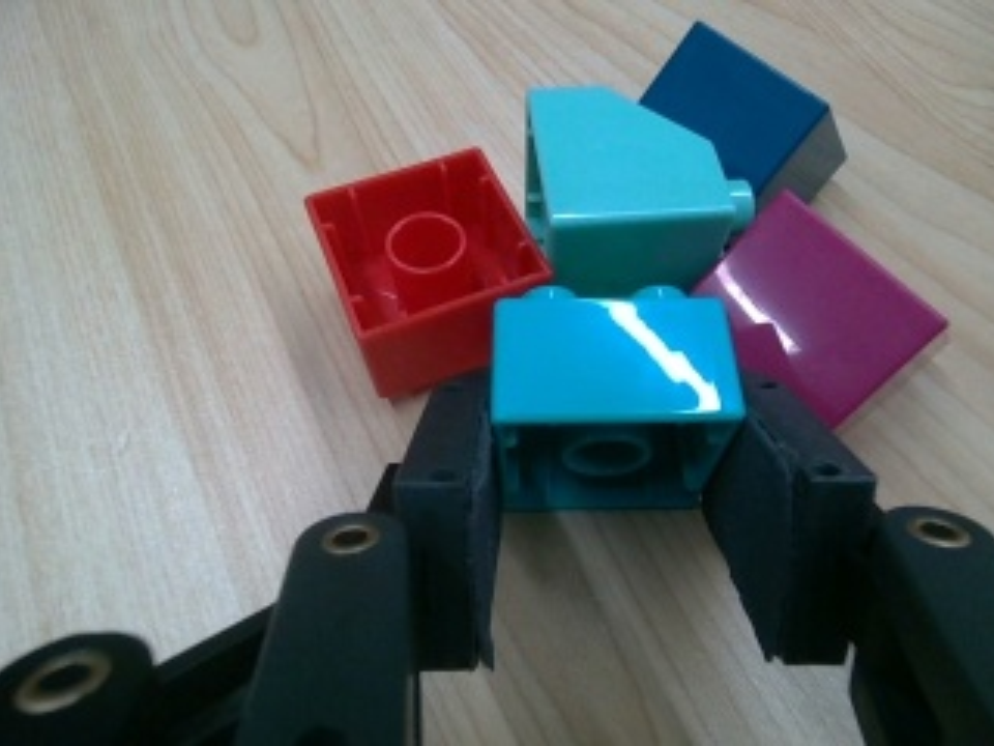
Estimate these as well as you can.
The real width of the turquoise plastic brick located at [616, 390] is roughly 1 inch.
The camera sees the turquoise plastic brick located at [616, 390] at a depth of 3 inches.
